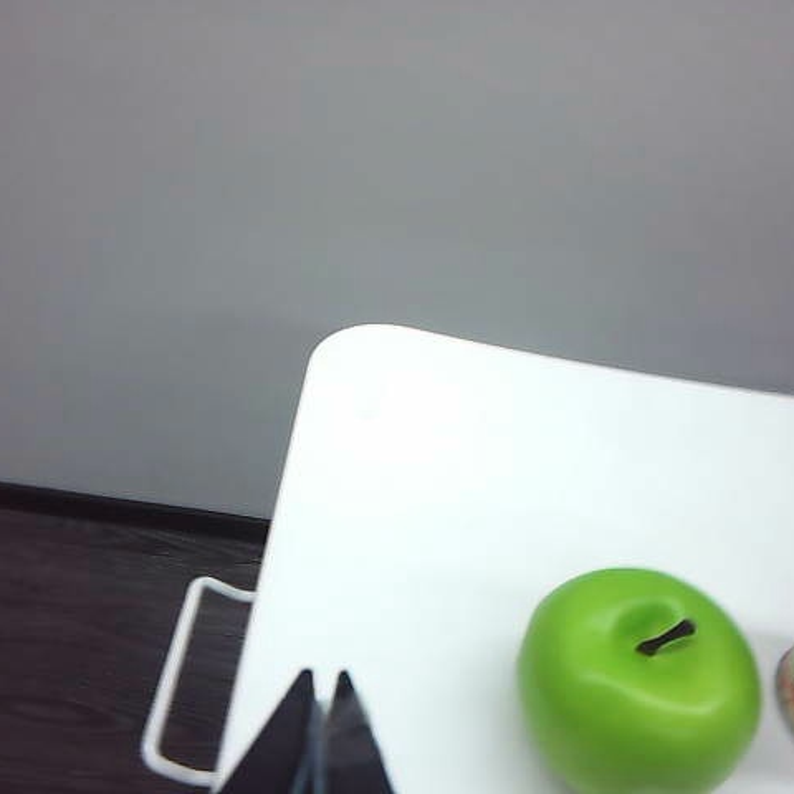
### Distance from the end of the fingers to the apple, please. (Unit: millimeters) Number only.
170

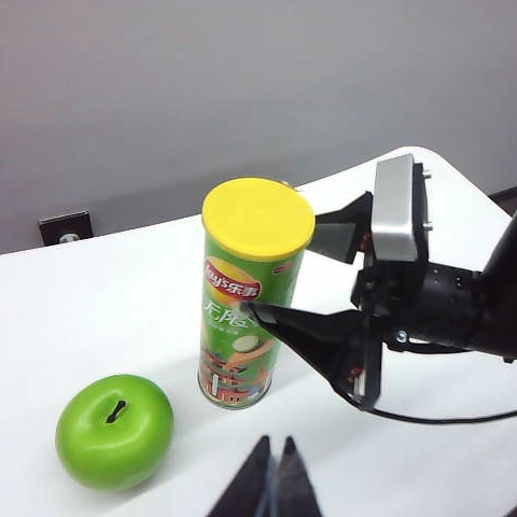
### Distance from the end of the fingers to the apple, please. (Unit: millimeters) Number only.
288

